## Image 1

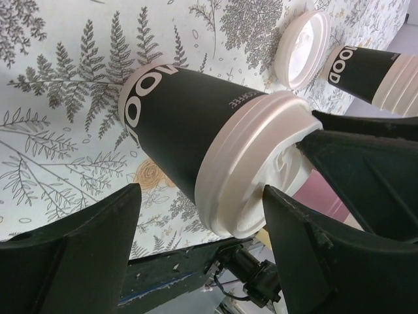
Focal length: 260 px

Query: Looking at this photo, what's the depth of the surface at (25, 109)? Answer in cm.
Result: 14.1 centimeters
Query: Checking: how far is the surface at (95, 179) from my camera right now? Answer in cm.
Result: 20.2 centimeters
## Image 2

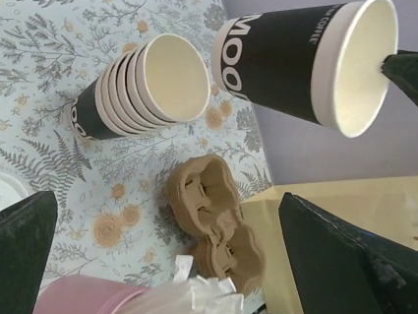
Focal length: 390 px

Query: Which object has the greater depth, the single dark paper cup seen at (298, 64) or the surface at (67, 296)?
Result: The surface at (67, 296)
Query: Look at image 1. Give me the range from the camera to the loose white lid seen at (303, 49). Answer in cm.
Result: 32.4 centimeters
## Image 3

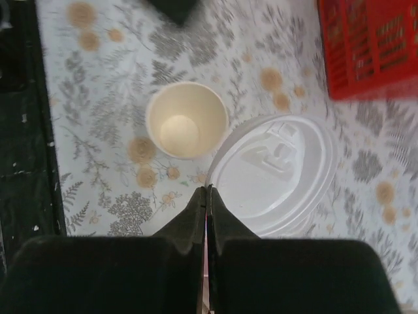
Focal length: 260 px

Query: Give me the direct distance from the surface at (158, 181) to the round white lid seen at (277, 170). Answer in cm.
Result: 24.6 centimeters
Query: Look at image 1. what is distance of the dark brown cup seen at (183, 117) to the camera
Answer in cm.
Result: 13.6 centimeters
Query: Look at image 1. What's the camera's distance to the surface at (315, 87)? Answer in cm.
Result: 45.7 centimeters
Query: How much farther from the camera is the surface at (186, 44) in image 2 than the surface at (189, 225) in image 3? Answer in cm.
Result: 30.7 centimeters
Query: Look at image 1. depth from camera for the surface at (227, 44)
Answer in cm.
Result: 23.3 centimeters
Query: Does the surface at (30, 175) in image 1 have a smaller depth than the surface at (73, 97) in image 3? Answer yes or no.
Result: Yes
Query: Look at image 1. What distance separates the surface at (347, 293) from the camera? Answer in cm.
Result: 6.4 centimeters
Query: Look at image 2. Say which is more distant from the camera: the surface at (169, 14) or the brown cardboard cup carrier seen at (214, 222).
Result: The surface at (169, 14)
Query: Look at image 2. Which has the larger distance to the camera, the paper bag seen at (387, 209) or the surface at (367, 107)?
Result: The paper bag seen at (387, 209)
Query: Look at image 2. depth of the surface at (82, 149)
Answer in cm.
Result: 49.9 centimeters
